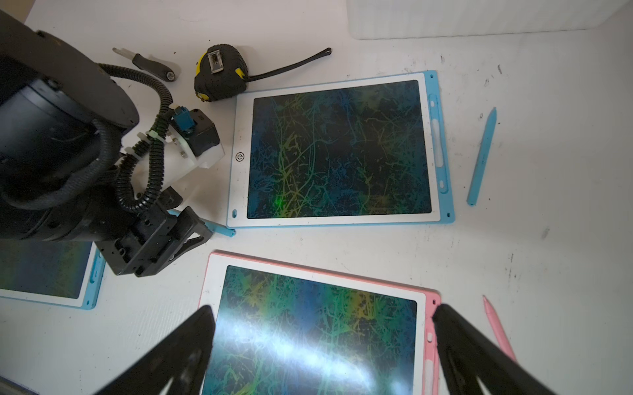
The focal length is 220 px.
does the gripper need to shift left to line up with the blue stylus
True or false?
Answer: False
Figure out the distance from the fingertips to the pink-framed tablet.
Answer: About 7.1 inches
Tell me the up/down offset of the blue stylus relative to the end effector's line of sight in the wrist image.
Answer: 0.9 inches up
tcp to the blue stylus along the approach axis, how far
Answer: About 8.0 inches
